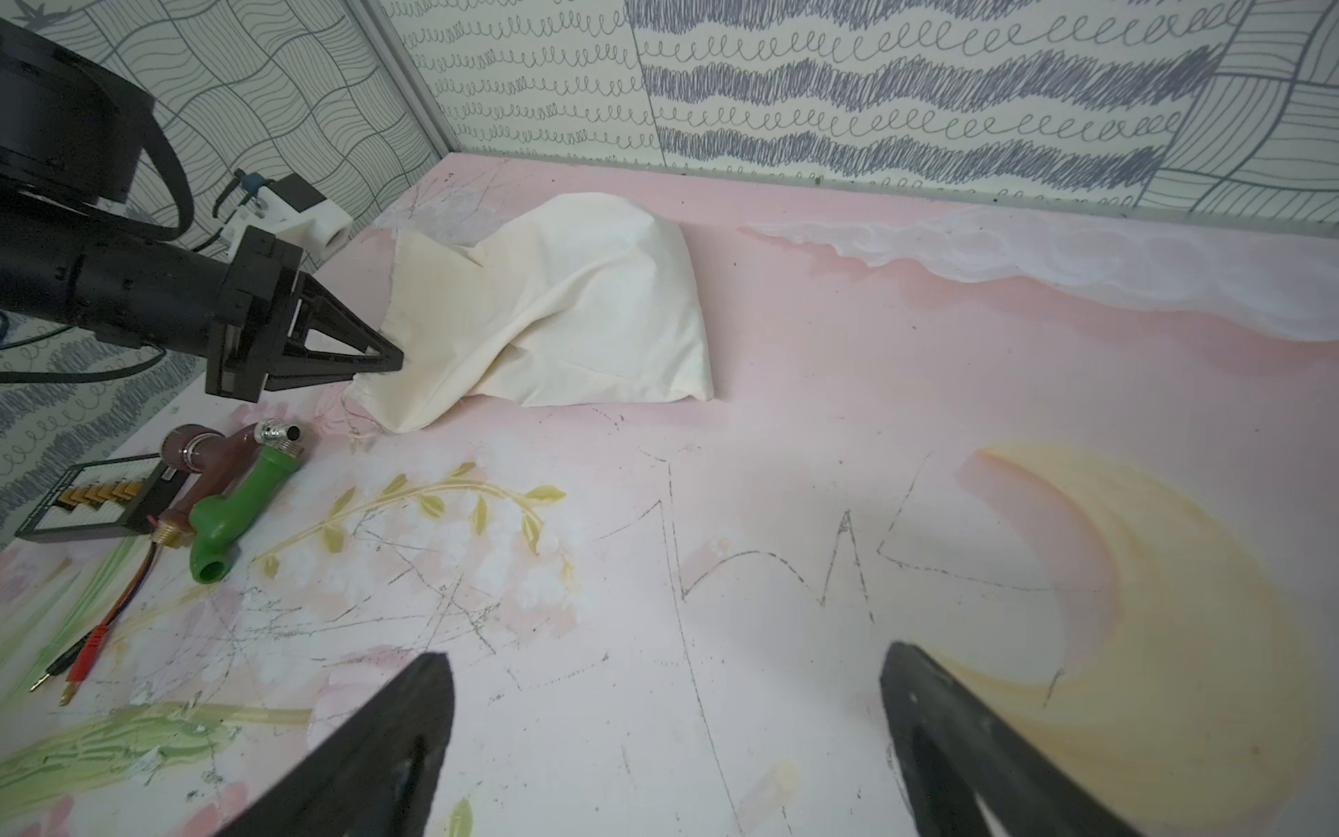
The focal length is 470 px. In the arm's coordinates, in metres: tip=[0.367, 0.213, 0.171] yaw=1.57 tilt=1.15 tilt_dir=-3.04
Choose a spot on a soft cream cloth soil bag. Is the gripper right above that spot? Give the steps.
Soft cream cloth soil bag: at (555, 315)
Spot straight below the gripper: (742, 753)
Gap right in the picture ≈ -0.108 m
Gap up in the picture ≈ 0.244 m
Picture right, in the arm's axes = (cos(yaw), sin(yaw)) = (cos(1.57), sin(1.57)) = (0.001, 1.000)
Picture up, in the arm's axes = (-sin(yaw), cos(yaw)) = (-1.000, 0.001)
Move = gap right * picture right + gap up * picture up = -0.108 * (0.001, 1.000) + 0.244 * (-1.000, 0.001) = (-0.244, -0.108) m
New position = tip + move = (0.367, 0.213) + (-0.244, -0.108) = (0.123, 0.105) m
Length of the move = sqrt((-0.244)^2 + (-0.108)^2) = 0.267 m
Lined up (within 0.02 m)? 0.267 >= 0.02, so no
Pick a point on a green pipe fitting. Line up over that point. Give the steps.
Green pipe fitting: at (220, 515)
Spot straight below the gripper: (742, 753)
Gap right in the picture ≈ -0.378 m
Gap up in the picture ≈ 0.139 m
Picture right, in the arm's axes = (cos(yaw), sin(yaw)) = (cos(1.57), sin(1.57)) = (0.001, 1.000)
Picture up, in the arm's axes = (-sin(yaw), cos(yaw)) = (-1.000, 0.001)
Move = gap right * picture right + gap up * picture up = -0.378 * (0.001, 1.000) + 0.139 * (-1.000, 0.001) = (-0.139, -0.378) m
New position = tip + move = (0.367, 0.213) + (-0.139, -0.378) = (0.228, -0.165) m
Length of the move = sqrt((-0.139)^2 + (-0.378)^2) = 0.403 m
Lined up before the move (within 0.02 m)? 0.403 >= 0.02, so no
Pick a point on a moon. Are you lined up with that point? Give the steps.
Moon: at (1183, 725)
Spot straight below the gripper: (742, 753)
Gap right in the picture ≈ 0.173 m
Gap up in the picture ≈ 0.007 m
Picture right, in the arm's axes = (cos(yaw), sin(yaw)) = (cos(1.57), sin(1.57)) = (0.001, 1.000)
Picture up, in the arm's axes = (-sin(yaw), cos(yaw)) = (-1.000, 0.001)
Move = gap right * picture right + gap up * picture up = 0.173 * (0.001, 1.000) + 0.007 * (-1.000, 0.001) = (-0.007, 0.173) m
New position = tip + move = (0.367, 0.213) + (-0.007, 0.173) = (0.360, 0.386) m
Length of the move = sqrt((-0.007)^2 + 0.173^2) = 0.173 m
Lined up (within 0.02 m)? 0.173 >= 0.02, so no
